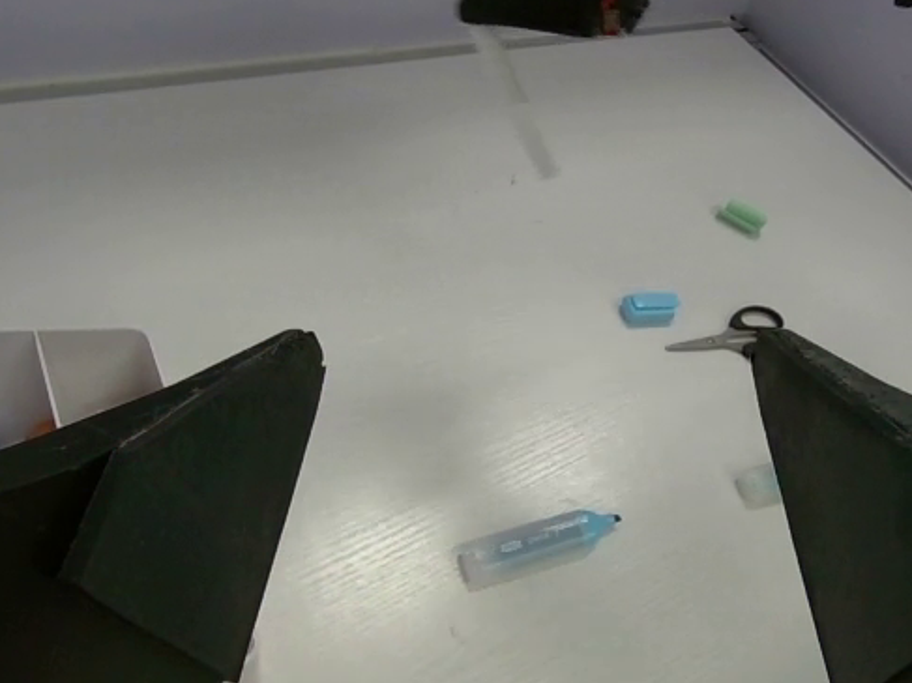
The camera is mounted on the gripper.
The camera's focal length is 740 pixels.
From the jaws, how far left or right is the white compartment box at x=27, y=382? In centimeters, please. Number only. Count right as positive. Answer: -26.5
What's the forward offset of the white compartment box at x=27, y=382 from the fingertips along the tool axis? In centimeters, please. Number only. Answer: 10.3
